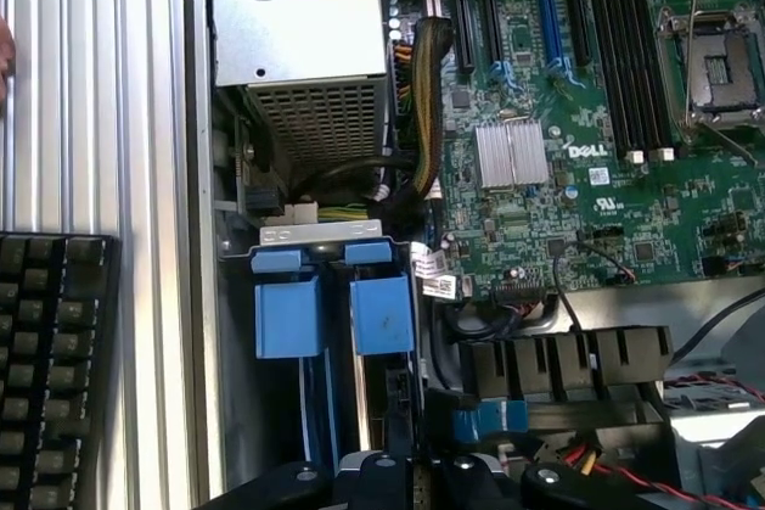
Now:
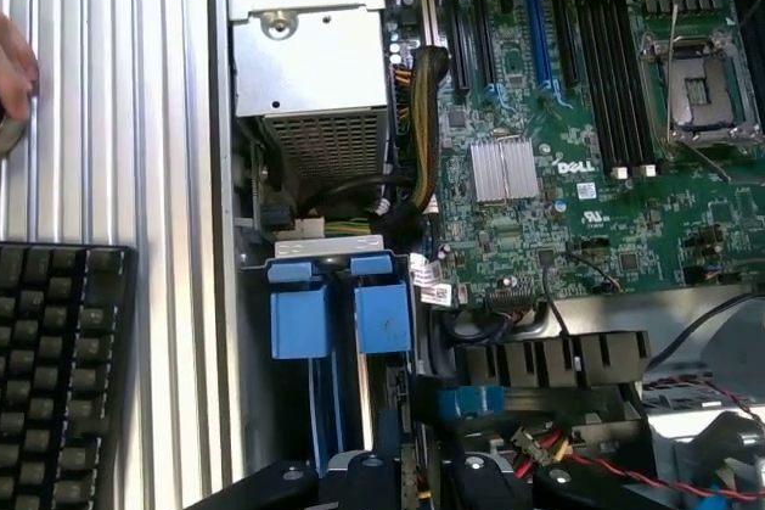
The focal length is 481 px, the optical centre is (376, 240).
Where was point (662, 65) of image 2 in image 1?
[680, 42]
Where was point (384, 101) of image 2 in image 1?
[383, 71]
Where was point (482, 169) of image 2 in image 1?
[487, 153]
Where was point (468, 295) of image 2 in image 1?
[473, 287]
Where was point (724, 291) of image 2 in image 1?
[744, 283]
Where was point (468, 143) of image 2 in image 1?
[473, 125]
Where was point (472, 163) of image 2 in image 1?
[477, 147]
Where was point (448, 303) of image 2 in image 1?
[452, 296]
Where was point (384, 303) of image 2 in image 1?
[384, 299]
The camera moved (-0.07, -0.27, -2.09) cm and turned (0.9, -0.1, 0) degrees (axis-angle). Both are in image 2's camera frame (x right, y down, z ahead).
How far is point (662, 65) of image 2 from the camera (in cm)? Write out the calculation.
Match in image 1: (680, 42)
Lens distortion: small
Without the rotation = (680, 42) rotated by (-0.9, 0.1, 0) degrees = (679, 51)
Parallax in x = 679 - 662 = 17 px
Pixels from centre = 679 - 376 = 303 px
Depth = (focal length * move right - pixels from centre * move ahead) / parallax = (481 * (-0.07) - 303 * (-2.09)) / 17 = (-33.67 - (-633.27)) / 17 = 599.6 / 17 = 35.3 cm
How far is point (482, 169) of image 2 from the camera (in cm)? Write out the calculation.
Match in image 1: (487, 153)
Lens distortion: small
Without the rotation = (487, 153) rotated by (-0.9, 0.1, 0) degrees = (488, 161)
Parallax in y = 161 - 169 = -8 px, too small to triangulate
Depth ~ 32.9 cm
